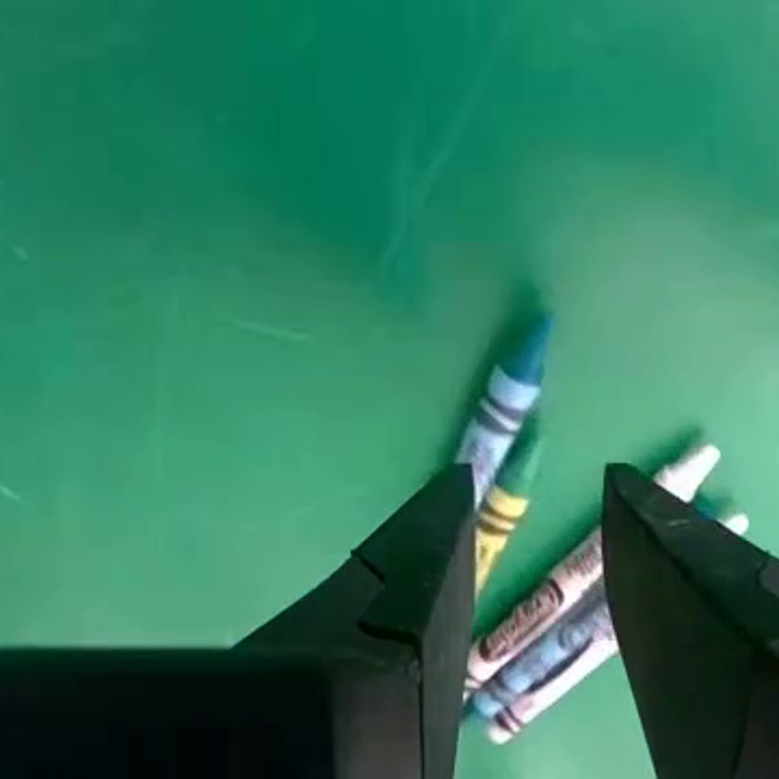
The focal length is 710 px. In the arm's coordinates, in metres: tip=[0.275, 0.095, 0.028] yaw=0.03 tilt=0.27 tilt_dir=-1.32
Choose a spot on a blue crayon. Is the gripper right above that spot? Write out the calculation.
Blue crayon: pixel (516, 379)
Going straight down, the gripper lands at: (536, 404)
Error right in the image ≈ -0.004 m
Error up in the image ≈ 0.006 m
Image right, in the arm's axes = (cos(yaw), sin(yaw)) = (cos(0.03), sin(0.03)) = (1.000, 0.030)
Image up, in the arm's axes = (-sin(yaw), cos(yaw)) = (-0.030, 1.000)
Move = error right × image right + error up × image up = -0.004 × (1.000, 0.030) + 0.006 × (-0.030, 1.000) = (-0.004, 0.006) m
New position = tip + move = (0.275, 0.095) + (-0.004, 0.006) = (0.271, 0.101) m
Length of the move = √((-0.004)² + 0.006²) = 0.007 m
Lined up (within 0.02 m)? 0.007 < 0.02, so yes
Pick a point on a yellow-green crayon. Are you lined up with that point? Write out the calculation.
Yellow-green crayon: pixel (505, 500)
Going straight down, the gripper lands at: (536, 404)
Error right in the image ≈ -0.006 m
Error up in the image ≈ -0.021 m
Image right, in the arm's axes = (cos(yaw), sin(yaw)) = (cos(0.03), sin(0.03)) = (1.000, 0.030)
Image up, in the arm's axes = (-sin(yaw), cos(yaw)) = (-0.030, 1.000)
Move = error right × image right + error up × image up = -0.006 × (1.000, 0.030) + (-0.021) × (-0.030, 1.000) = (-0.005, -0.021) m
New position = tip + move = (0.275, 0.095) + (-0.005, -0.021) = (0.270, 0.074) m
Length of the move = √((-0.005)² + (-0.021)²) = 0.022 m
Lined up (within 0.02 m)? 0.022 ≥ 0.02, so no
